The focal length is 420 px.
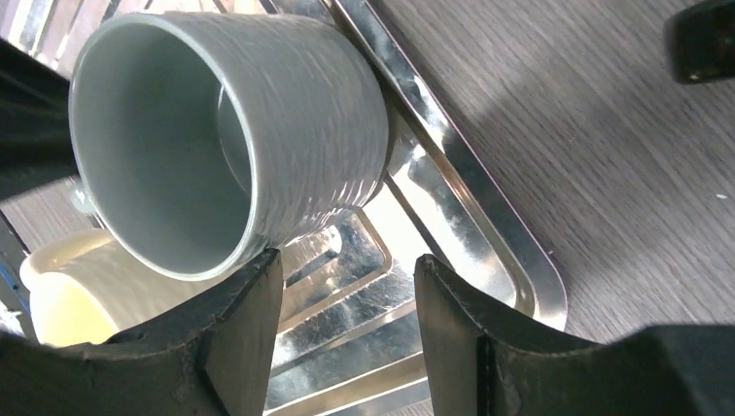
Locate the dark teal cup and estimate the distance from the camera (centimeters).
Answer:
(721, 41), 7.7 centimeters

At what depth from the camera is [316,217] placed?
0.164m

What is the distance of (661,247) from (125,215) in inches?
8.07

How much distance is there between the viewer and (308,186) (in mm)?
145

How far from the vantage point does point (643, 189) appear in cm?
15.3

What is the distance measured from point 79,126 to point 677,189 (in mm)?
217

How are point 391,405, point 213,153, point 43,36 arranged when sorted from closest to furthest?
point 213,153 → point 391,405 → point 43,36

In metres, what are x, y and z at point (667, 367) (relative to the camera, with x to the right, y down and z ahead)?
(0.024, 0.013, 0.033)

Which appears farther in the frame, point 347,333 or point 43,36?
point 43,36

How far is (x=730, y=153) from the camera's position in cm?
13.9

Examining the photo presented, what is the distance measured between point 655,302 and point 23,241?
493 millimetres

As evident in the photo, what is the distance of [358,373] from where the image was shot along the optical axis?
9.26 inches

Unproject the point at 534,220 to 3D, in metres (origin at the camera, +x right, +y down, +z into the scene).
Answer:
(0.068, 0.005, 0.173)

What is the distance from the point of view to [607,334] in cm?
17.3

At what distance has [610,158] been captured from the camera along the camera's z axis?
0.155 meters

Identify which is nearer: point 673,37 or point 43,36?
point 673,37

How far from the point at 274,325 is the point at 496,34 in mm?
132

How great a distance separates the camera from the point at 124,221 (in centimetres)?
16.3
